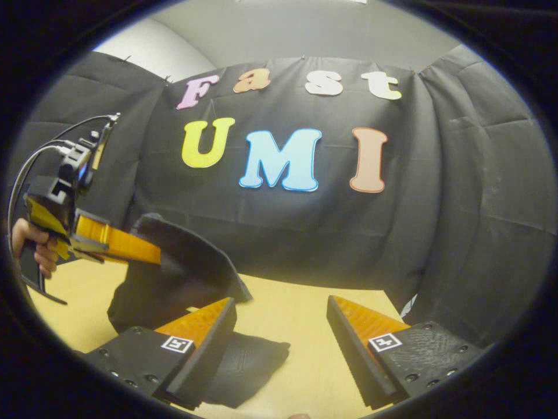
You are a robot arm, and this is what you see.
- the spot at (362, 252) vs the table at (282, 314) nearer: table at (282, 314)
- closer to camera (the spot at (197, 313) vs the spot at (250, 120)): spot at (197, 313)
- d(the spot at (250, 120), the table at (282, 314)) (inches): 35.7
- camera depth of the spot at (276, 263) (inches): 29.8
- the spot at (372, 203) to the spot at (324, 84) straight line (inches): 27.9
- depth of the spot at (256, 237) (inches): 30.6
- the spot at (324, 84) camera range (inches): 28.3
